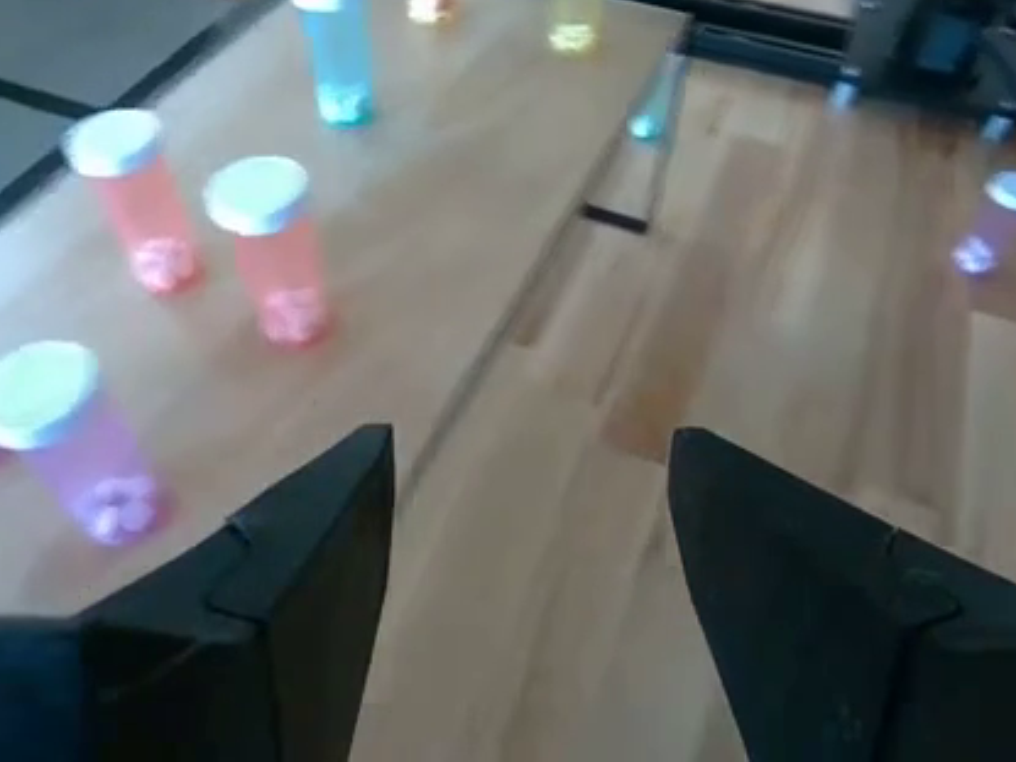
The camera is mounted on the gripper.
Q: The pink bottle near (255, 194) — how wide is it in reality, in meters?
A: about 0.024 meters
